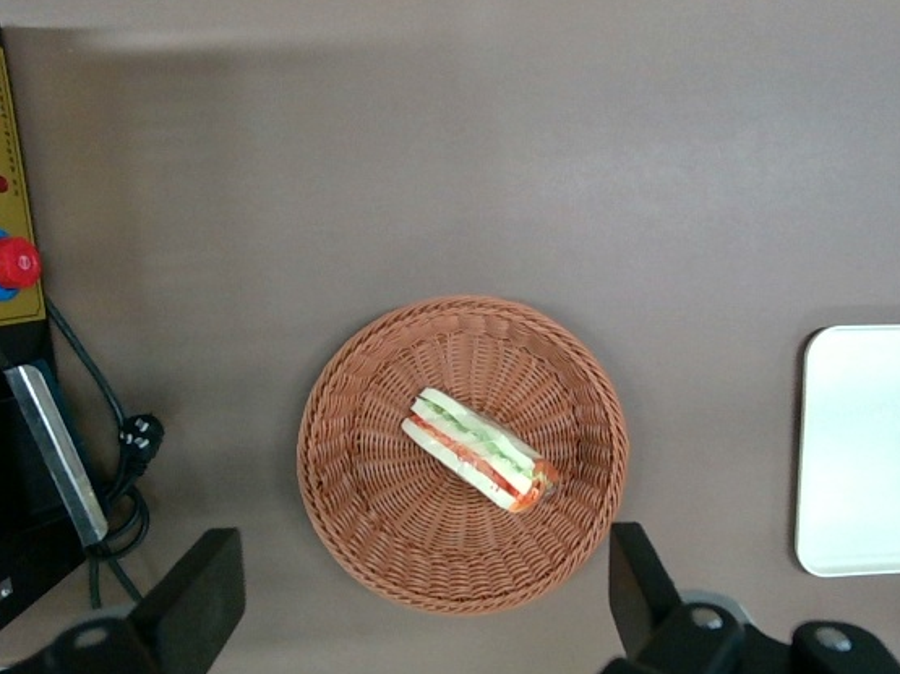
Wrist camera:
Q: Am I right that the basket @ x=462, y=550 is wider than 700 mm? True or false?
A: false
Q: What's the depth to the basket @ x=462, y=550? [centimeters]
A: 60.9 cm
